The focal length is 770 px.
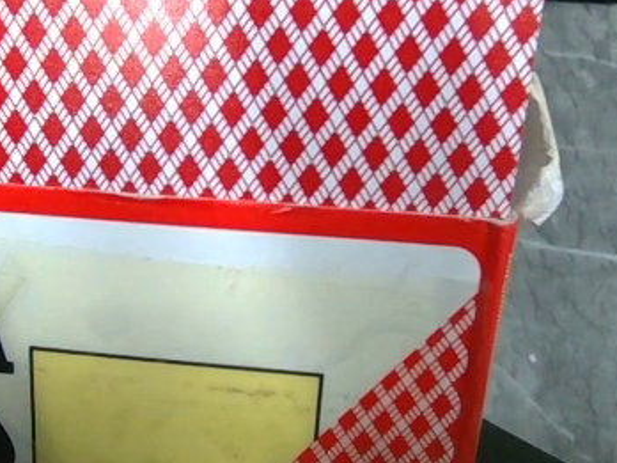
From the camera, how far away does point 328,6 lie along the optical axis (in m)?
0.071

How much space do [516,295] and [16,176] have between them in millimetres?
284

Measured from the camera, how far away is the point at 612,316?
1.123ft

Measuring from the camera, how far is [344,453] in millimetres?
80

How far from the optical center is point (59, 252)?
0.075m

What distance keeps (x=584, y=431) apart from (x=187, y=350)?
0.318 metres

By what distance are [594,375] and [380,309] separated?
0.988 feet

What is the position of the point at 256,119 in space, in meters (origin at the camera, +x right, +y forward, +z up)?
(-0.005, 0.073, 0.010)

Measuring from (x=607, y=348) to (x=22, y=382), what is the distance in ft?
1.026

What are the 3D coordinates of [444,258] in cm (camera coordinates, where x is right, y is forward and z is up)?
(1.3, 7.5, -0.3)

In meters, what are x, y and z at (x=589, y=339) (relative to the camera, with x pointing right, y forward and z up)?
(0.119, 0.343, -0.047)

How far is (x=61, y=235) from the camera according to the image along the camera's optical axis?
7.5 cm

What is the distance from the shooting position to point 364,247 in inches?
2.95

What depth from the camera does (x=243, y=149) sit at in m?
0.073

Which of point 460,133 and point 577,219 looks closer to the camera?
point 460,133

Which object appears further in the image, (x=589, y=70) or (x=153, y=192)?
(x=589, y=70)

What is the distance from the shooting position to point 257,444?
0.080 m

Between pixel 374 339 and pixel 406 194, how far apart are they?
1.5cm

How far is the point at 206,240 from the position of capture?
0.075 m
